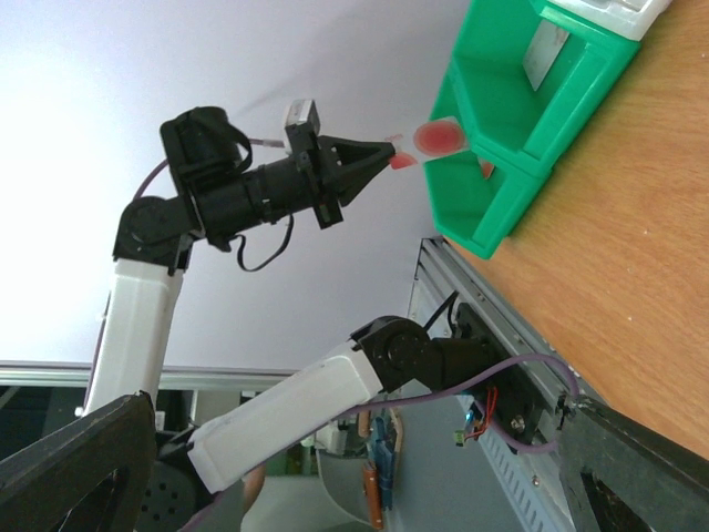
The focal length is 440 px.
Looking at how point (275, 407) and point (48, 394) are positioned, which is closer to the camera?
point (275, 407)

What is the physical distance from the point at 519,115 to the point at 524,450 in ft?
1.020

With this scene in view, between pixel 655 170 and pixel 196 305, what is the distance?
0.673 metres

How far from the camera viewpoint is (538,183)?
0.382m

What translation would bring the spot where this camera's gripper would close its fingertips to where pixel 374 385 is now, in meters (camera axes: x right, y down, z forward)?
(0.023, 0.089, 0.342)

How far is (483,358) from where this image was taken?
18.36 inches

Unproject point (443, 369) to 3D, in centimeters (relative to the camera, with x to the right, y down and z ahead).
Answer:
(9.5, 11.0, 44.9)

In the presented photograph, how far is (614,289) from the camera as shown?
32.0 centimetres

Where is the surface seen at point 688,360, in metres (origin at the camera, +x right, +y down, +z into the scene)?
(0.202, 0.059, 0.258)

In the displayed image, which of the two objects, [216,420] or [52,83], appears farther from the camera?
[52,83]

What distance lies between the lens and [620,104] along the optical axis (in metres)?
0.324

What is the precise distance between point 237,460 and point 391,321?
0.661ft

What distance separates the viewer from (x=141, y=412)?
88 mm

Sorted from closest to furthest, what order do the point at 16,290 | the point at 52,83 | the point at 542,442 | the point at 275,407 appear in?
the point at 542,442 → the point at 275,407 → the point at 52,83 → the point at 16,290

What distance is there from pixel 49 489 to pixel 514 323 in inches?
17.88

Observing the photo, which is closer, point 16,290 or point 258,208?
point 258,208

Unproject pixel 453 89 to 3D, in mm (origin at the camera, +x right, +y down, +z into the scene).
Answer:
(106, -180, 450)

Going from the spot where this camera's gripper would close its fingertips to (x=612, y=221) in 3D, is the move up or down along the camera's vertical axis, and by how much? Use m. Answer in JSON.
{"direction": "up", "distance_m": 0.065}

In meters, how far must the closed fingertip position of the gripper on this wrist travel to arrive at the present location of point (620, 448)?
0.050

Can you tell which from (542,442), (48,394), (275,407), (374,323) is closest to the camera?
(542,442)

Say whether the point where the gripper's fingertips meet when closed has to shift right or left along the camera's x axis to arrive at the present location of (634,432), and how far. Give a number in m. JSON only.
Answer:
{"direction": "right", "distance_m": 0.048}

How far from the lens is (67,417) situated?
33.05 inches

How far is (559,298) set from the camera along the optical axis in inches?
15.07

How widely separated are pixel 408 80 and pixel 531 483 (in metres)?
0.546

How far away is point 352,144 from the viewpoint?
1.481 ft

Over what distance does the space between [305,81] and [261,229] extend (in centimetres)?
23.9

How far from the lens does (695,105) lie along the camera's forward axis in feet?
0.866
